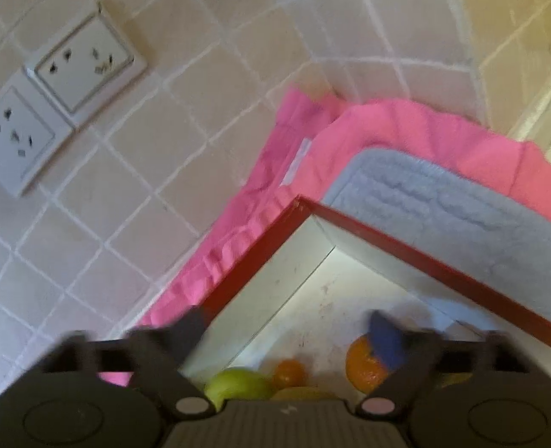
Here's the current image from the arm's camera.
depth from camera for the bigger orange at x=364, y=363
[centimetres] Answer: 16.2cm
does the camera sit more than 10cm from the green fruit at x=239, y=388 Answer: yes
camera to point x=518, y=192 distance pls
[centimetres] Answer: 17.1cm
How long would a straight line from point x=343, y=253 to the green fruit at x=239, y=388 be? [centimetres] Answer: 14.1cm
Say the depth of point x=343, y=253. [centimetres] Answer: 25.9cm
Q: distance between the bigger orange at x=364, y=363 and point x=249, y=70? [centimetres] Answer: 27.3cm
